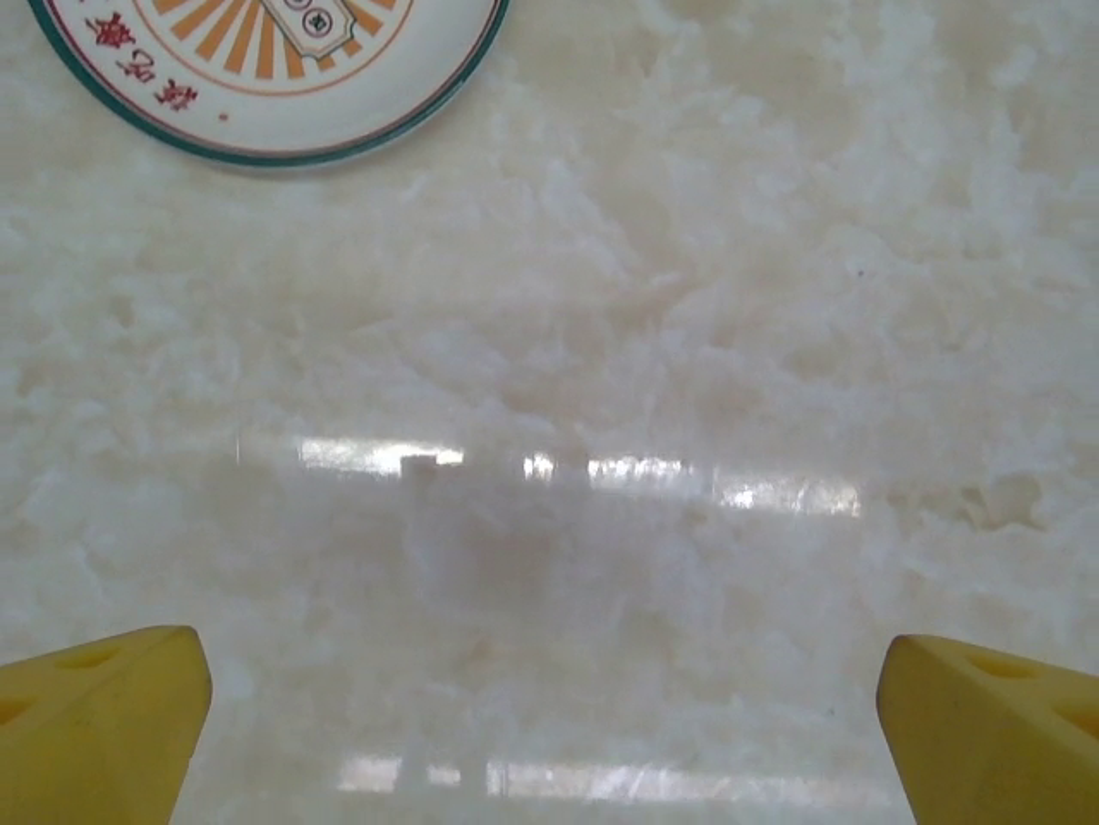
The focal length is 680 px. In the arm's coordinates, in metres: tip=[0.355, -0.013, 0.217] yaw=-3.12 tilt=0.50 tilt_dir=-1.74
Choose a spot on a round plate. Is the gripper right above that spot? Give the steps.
Round plate: pixel (237, 81)
Going straight down, the gripper lands at: (495, 514)
Offset right in the picture ≈ -0.113 m
Offset up in the picture ≈ 0.187 m
Picture right, in the arm's axes = (cos(yaw), sin(yaw)) = (cos(-3.12), sin(-3.12)) = (-1.000, -0.022)
Picture up, in the arm's axes = (-sin(yaw), cos(yaw)) = (0.022, -1.000)
Move = offset right × picture right + offset up × picture up = -0.113 × (-1.000, -0.022) + 0.187 × (0.022, -1.000) = (0.117, -0.185) m
Target = tip + move = (0.355, -0.013) + (0.117, -0.185) = (0.472, -0.198) m
Distance to move = √(0.117² + (-0.185)²) = 0.219 m
Lined up (within 0.02 m)? 0.219 ≥ 0.02, so no
